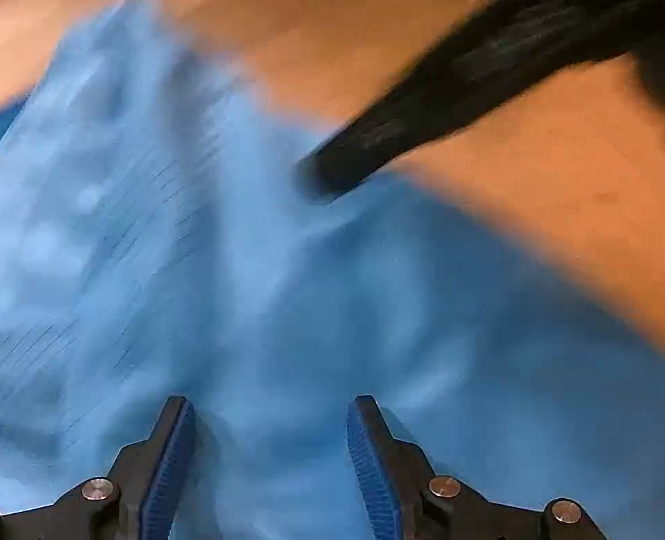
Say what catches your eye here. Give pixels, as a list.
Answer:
- wooden table (586, 214)
- light blue garment (155, 270)

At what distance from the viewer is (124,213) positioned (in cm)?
15.9

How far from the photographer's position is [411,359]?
0.136 m

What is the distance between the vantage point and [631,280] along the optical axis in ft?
0.569

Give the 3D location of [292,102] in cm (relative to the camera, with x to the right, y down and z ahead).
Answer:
(-2.2, -10.3, 24.4)

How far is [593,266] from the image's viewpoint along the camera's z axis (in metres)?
0.177

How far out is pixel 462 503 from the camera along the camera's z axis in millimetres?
72

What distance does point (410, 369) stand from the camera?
0.134m

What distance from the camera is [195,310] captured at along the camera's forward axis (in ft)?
0.449

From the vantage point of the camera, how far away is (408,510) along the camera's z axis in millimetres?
73

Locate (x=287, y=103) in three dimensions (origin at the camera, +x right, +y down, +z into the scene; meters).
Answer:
(-0.025, -0.103, 0.243)

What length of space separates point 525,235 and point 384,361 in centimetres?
10.2
